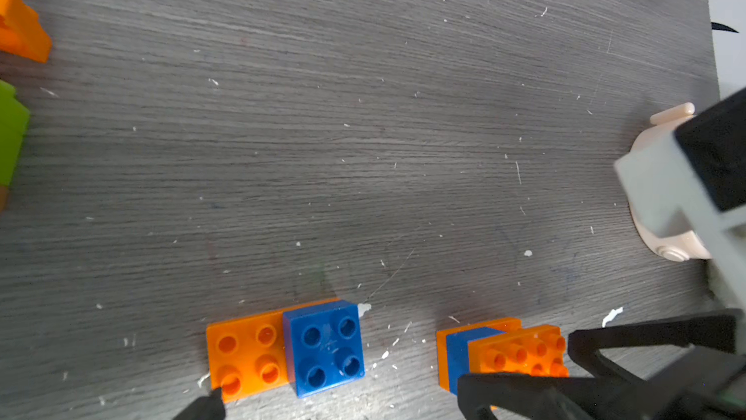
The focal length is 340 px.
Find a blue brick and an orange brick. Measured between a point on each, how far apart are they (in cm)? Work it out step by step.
Blue brick: pixel (322, 332), depth ≈ 14.2 cm
Orange brick: pixel (246, 343), depth ≈ 14.9 cm
Gap in the image plane ≈ 3.6 cm
Depth gap = 14.9 - 14.2 = 0.7 cm
Straight-line distance = sqrt(gap in the image plane^2 + depth gap^2) = sqrt(3.6^2 + 0.7^2) = 3.7 cm
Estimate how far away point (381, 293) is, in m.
0.193
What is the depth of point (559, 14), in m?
0.290
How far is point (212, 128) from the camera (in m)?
0.160
